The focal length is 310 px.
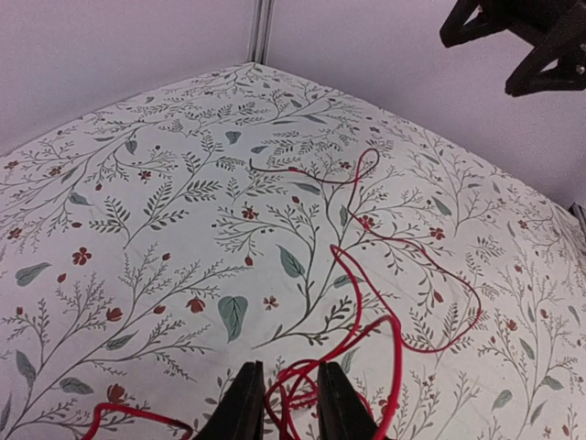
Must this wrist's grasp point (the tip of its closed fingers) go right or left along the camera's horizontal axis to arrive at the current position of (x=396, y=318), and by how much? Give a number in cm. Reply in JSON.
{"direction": "right", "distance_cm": 7.6}

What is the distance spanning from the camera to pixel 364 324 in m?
0.20

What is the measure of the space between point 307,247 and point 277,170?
0.10m

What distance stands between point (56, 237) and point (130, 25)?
0.35m

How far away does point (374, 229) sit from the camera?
27.3 cm

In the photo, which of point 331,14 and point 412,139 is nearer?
point 412,139

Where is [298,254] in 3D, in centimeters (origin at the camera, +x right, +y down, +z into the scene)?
(0.7, 2.9, 23.8)

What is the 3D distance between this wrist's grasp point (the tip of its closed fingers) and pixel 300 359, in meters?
0.09

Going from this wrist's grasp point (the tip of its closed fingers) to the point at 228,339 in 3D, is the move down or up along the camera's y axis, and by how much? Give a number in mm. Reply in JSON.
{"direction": "down", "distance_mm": 24}

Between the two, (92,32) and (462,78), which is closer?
(92,32)

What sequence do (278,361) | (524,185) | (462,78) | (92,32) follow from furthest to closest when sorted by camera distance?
(462,78), (524,185), (92,32), (278,361)

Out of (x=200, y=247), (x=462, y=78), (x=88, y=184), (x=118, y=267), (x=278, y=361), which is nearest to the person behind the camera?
(x=278, y=361)

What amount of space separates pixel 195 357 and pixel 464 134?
55.0 centimetres

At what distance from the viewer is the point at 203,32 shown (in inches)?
19.49

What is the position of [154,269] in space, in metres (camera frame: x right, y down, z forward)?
(-0.096, 0.038, 0.205)

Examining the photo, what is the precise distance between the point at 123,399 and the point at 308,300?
0.14 m

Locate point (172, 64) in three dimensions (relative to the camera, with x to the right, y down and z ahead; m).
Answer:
(-0.206, -0.265, 0.478)

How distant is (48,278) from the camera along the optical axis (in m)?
0.18

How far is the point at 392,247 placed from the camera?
0.26 m

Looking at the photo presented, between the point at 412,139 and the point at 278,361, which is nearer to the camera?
the point at 278,361

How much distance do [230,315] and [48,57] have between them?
39.8 centimetres

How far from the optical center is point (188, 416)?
0.455 ft

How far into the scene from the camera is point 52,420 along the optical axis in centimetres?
11.3

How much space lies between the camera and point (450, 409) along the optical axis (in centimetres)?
15.8

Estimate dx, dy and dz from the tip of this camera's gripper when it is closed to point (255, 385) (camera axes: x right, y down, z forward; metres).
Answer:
(-0.010, -0.005, -0.016)

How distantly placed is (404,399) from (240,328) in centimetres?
11.3

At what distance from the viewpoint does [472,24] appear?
179mm
